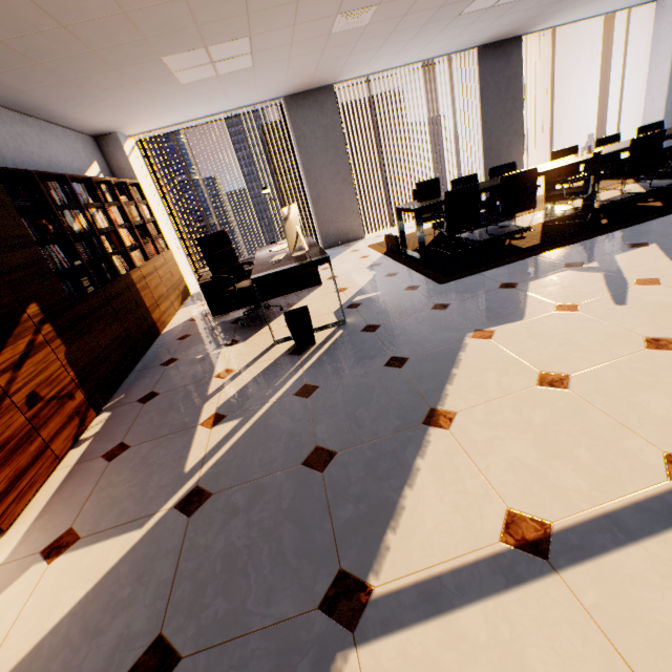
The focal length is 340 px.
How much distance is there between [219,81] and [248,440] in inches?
201

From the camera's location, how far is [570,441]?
5.42ft

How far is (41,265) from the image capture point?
301 centimetres

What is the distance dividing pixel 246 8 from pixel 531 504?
177 inches

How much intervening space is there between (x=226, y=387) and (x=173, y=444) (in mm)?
682

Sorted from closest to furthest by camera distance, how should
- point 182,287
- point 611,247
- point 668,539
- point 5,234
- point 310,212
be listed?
point 668,539 → point 5,234 → point 611,247 → point 182,287 → point 310,212

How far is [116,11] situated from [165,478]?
3.60 metres

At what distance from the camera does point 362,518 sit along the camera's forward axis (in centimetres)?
156

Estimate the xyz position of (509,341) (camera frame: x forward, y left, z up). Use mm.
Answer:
(2553, -1320, -44)

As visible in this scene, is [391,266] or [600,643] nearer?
[600,643]

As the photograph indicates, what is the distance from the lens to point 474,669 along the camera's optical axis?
40.4 inches

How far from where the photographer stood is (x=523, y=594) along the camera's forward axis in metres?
1.16

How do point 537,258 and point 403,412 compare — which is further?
point 537,258

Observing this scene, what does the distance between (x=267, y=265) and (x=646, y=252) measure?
3.87m

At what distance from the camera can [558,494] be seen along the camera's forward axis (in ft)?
4.72

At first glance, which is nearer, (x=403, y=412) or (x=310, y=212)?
(x=403, y=412)

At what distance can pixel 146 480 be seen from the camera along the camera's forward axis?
2.17m

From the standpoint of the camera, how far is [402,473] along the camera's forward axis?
5.68 ft

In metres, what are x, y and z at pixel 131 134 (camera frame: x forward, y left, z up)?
(6.20, 3.77, 3.71)

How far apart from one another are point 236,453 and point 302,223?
63162 millimetres

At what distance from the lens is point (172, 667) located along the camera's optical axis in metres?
1.22

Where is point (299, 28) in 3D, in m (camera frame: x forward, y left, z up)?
(3.85, 0.42, 3.52)

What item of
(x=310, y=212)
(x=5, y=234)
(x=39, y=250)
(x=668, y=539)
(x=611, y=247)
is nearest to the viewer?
(x=668, y=539)
